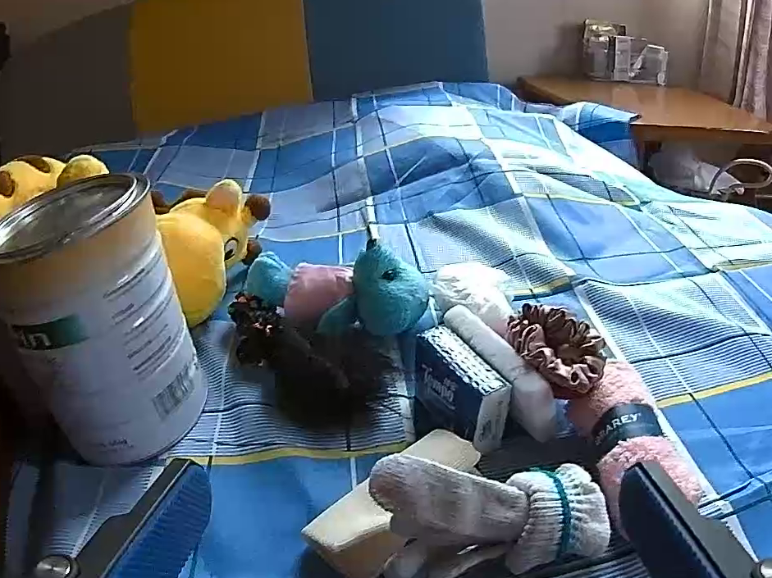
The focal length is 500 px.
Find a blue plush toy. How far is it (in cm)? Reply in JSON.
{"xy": [385, 301], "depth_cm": 37.4}
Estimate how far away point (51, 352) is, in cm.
23.6
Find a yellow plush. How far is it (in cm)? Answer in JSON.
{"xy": [207, 227], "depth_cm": 39.3}
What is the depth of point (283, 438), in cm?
31.6
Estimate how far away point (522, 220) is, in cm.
53.6
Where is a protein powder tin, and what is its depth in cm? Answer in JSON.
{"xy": [75, 271], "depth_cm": 22.5}
